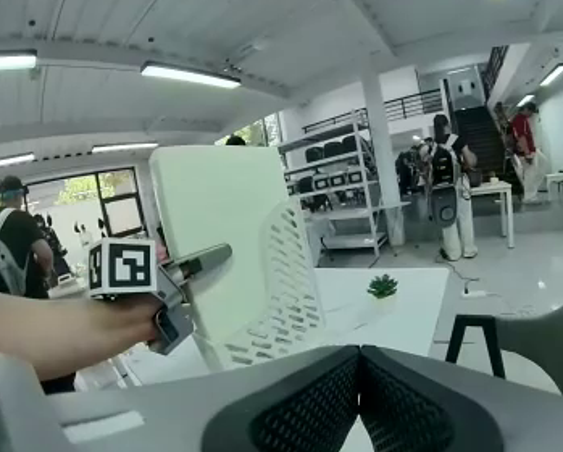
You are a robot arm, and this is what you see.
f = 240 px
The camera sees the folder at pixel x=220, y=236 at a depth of 41 centimeters.
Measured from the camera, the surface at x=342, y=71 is 340 centimeters away.
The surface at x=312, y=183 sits 384 centimeters from the camera.
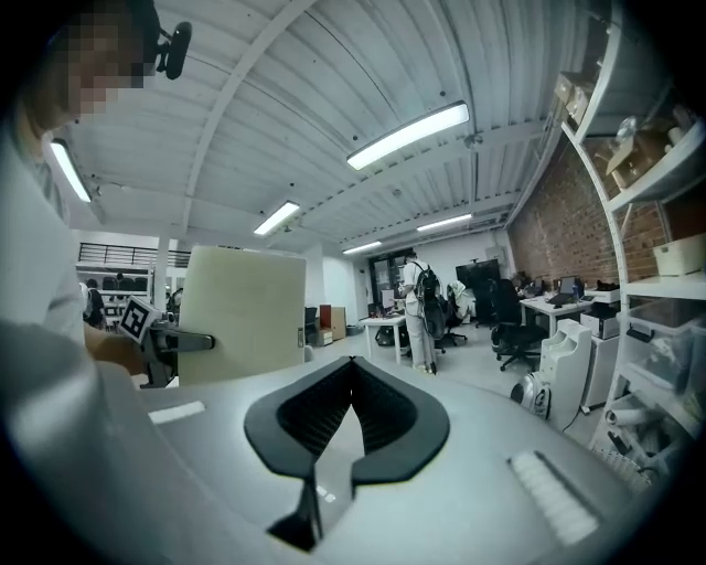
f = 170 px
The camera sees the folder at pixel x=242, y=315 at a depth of 26 centimeters.
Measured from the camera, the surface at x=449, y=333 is 319 centimeters away.
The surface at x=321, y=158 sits 187 centimeters from the camera.
